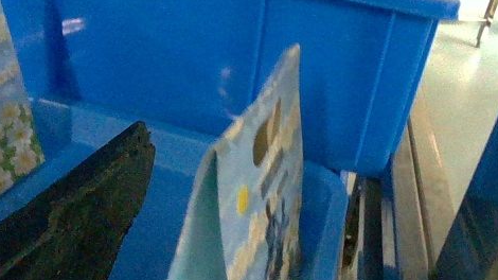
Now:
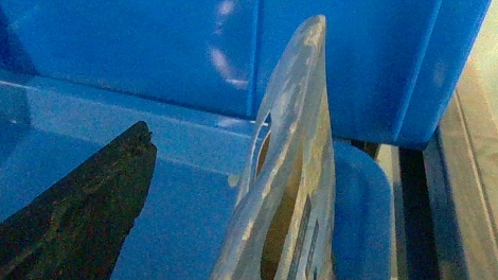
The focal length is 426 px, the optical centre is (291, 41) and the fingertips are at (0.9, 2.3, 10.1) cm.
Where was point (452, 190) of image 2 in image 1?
[397, 201]
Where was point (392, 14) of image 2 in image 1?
[353, 64]
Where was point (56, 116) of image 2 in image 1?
[92, 133]
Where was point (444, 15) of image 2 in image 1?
[389, 65]
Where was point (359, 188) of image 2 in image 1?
[325, 194]
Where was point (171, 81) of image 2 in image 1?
[187, 109]
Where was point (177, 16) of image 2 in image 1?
[198, 57]
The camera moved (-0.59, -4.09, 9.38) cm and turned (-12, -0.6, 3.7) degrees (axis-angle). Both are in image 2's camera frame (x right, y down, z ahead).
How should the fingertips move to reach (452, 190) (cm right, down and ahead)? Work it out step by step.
In image 1: (397, 201)
Lens distortion: small
With the camera's turn undone = (397, 201) rotated by (12, 0.6, -3.7) degrees = (403, 99)
Disparity in y = 99 - 190 = -91 px
Pixels from centre = 99 - 41 = 58 px
Depth = (focal length * move down - pixels from centre * move ahead) / disparity = (426 * (-4.09) - 58 * 9.38) / (-91) = (-1742.34 - 544.04) / (-91) = -2286.38 / (-91) = 25.1 cm
Right of the camera = (x - centre x) * depth / focal length = (452 - 291) * 25.1 / 426 = 9.5 cm
Down from the camera = (y - centre y) * depth / focal length = (190 - 41) * 25.1 / 426 = 8.8 cm
Offset = (right, down, depth) - fingertips = (9.5, 8.8, 25.1) - (0.9, 2.3, 10.1) = (8.6, 6.5, 15.0) cm
If I closed now, would that point be between the fingertips? no
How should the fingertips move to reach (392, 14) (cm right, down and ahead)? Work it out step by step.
In image 1: (353, 64)
Lens distortion: small
With the camera's turn undone = (353, 64) rotated by (12, 0.6, -3.7) degrees = (357, -30)
Disparity in y = -30 - 14 = -44 px
Pixels from centre = -30 - 41 = -71 px
Depth = (focal length * move down - pixels from centre * move ahead) / disparity = (426 * (-4.09) - (-71) * 9.38) / (-44) = (-1742.34 - (-665.98)) / (-44) = -1076.36 / (-44) = 24.5 cm
Right of the camera = (x - centre x) * depth / focal length = (392 - 291) * 24.5 / 426 = 5.8 cm
Down from the camera = (y - centre y) * depth / focal length = (14 - 41) * 24.5 / 426 = -1.6 cm
Offset = (right, down, depth) - fingertips = (5.8, -1.6, 24.5) - (0.9, 2.3, 10.1) = (4.9, -3.9, 14.4) cm
If I closed now, would that point be between the fingertips? no
